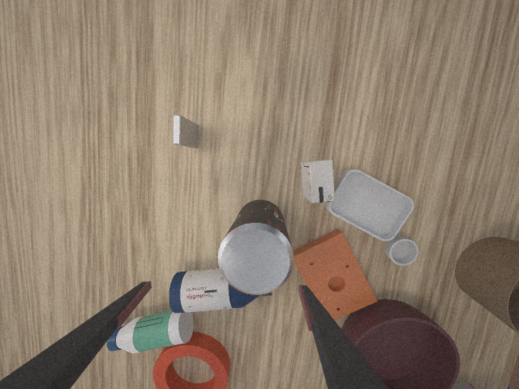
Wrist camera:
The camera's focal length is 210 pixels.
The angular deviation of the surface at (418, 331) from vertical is 90 deg.
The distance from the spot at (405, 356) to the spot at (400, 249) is 7in.
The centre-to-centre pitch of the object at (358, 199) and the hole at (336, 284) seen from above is 5in.
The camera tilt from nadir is 9 deg.
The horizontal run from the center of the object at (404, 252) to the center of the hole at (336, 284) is 4in.
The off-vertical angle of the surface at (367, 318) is 4 deg.
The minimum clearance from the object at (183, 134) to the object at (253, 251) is 4in.
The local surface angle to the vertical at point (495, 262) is 5 deg.
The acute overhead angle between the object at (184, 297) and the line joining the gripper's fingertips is 8 deg.
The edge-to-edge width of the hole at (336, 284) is 1in.
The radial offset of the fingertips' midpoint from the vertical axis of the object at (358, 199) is 6in.
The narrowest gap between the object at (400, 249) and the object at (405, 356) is 2in.
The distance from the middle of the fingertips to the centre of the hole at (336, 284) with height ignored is 6in.
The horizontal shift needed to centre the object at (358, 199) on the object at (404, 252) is 3in.
